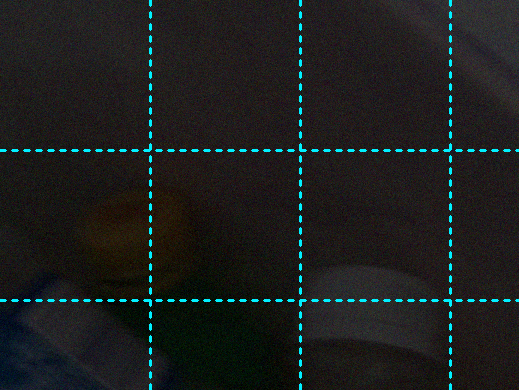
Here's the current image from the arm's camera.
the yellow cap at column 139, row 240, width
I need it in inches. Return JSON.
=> {"value_in": 1.2}
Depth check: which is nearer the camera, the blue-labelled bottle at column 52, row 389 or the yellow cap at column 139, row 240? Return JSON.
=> {"value": "blue-labelled bottle"}
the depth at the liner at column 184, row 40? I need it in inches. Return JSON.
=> {"value_in": 5.9}
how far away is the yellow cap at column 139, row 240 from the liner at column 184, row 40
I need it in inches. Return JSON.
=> {"value_in": 2.6}
